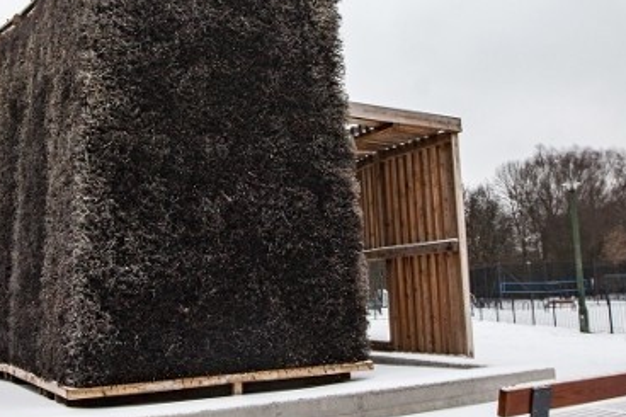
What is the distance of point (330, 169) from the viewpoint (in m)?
8.26

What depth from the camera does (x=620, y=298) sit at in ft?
115

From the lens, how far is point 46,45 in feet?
26.4

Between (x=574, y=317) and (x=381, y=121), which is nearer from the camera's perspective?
(x=381, y=121)

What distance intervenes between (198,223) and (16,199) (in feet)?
10.9

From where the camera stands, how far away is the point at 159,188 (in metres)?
6.91

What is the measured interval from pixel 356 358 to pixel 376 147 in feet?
14.5

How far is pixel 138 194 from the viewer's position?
676 centimetres

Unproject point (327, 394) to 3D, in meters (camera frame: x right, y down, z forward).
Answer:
(0.12, 1.98, 6.75)

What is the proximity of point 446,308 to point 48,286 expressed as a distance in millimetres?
6337

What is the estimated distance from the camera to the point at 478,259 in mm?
44344

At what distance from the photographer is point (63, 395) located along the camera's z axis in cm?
630

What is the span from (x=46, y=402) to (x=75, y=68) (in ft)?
12.4

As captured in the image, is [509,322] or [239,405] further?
[509,322]

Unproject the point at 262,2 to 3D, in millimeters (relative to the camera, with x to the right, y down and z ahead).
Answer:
(-691, -2700, 8149)

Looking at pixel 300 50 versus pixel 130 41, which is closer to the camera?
pixel 130 41

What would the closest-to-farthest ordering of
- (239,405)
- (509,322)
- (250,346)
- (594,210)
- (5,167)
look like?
(239,405) < (250,346) < (5,167) < (509,322) < (594,210)

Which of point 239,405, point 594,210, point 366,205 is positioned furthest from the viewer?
point 594,210

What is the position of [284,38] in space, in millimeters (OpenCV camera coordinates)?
(-406, -2241, 8223)

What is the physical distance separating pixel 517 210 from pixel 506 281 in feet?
52.6

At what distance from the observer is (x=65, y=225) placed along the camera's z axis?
21.8 ft

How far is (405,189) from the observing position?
36.4 ft

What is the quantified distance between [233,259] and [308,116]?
2201 mm
